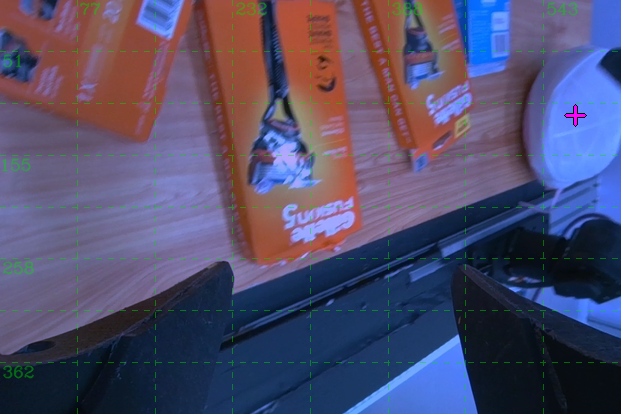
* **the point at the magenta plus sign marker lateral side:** right
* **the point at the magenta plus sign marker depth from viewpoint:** 18.4 inches
